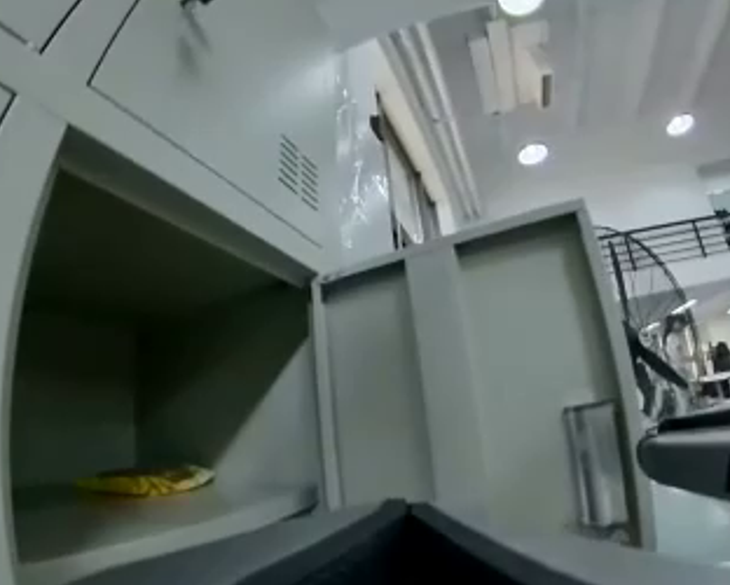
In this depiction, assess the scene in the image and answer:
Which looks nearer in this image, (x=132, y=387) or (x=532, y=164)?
(x=132, y=387)

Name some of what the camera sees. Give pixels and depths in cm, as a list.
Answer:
- locker shelf (169, 527): 19.7 cm

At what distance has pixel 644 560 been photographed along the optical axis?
0.047 metres

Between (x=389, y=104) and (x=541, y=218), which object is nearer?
(x=541, y=218)

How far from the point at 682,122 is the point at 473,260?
6.879 metres

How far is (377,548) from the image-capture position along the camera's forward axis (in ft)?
0.260

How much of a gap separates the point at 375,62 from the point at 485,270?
403.9 centimetres

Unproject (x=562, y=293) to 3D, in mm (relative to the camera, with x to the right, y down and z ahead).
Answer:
(148, -1, 240)

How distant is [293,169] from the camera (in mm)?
347

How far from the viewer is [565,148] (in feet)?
16.328

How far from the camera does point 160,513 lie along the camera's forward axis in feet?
0.781

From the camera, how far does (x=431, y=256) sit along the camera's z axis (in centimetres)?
29.1

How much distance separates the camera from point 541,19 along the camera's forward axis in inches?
131.92

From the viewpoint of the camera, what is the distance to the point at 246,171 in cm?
27.6

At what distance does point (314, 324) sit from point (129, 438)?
0.405 meters

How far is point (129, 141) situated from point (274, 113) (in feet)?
0.600

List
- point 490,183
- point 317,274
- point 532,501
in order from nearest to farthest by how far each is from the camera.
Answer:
point 532,501
point 317,274
point 490,183

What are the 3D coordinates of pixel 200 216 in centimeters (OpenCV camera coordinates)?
(-11.2, -5.3, 23.3)
